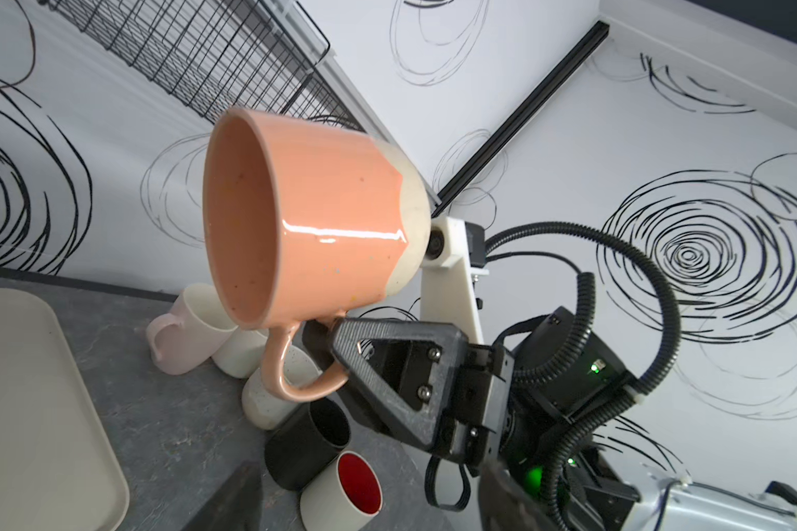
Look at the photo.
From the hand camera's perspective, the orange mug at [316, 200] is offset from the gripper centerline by 53 mm up.
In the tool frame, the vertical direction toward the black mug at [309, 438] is down.
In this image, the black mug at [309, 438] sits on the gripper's left.
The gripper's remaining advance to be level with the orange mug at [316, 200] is 67 mm.
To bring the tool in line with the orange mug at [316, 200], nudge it left.
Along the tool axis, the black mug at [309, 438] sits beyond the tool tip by 258 mm.
